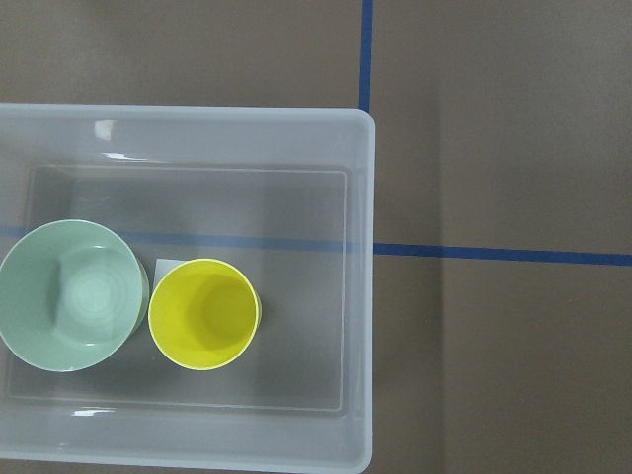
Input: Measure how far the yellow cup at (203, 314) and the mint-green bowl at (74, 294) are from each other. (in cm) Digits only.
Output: 11.8
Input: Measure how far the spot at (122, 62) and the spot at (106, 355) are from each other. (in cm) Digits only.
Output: 27.1
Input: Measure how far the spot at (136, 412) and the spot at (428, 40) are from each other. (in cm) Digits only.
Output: 42.5
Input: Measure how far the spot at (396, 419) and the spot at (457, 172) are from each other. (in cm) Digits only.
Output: 22.1
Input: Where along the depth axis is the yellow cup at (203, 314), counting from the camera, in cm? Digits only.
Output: 39.7
